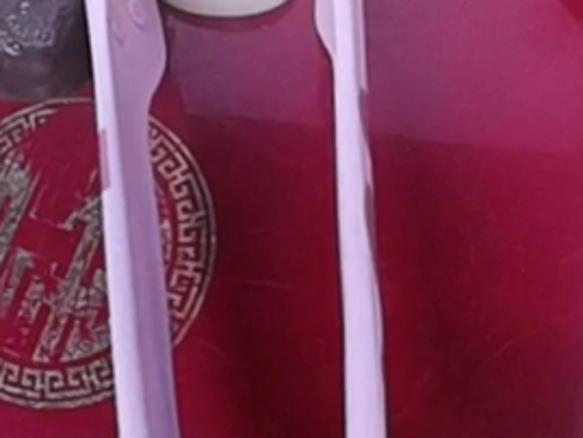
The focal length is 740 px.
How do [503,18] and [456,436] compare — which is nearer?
[456,436]

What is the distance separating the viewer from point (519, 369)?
0.458 ft

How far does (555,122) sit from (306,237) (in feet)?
0.200

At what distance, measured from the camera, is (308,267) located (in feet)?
0.487

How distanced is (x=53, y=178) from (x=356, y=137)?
2.99 inches

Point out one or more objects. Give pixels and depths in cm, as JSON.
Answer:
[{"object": "chocolate", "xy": [31, 31], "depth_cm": 15.1}, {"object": "red plate", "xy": [551, 274], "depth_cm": 14.5}]

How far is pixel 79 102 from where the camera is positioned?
162 mm

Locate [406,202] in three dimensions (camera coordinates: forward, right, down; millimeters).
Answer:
(151, 24, -3)

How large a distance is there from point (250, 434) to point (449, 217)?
0.060m

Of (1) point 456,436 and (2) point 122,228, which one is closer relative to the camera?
(2) point 122,228

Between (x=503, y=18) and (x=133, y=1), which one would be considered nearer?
(x=133, y=1)

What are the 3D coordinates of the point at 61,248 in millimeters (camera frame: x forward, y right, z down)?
(152, -49, 6)

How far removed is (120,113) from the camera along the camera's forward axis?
0.124m

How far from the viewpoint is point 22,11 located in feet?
0.499

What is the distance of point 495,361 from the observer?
14.0 centimetres

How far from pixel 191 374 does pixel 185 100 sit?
0.060 m

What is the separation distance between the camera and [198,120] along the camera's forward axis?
0.160 m

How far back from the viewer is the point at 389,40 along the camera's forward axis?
16.3 cm
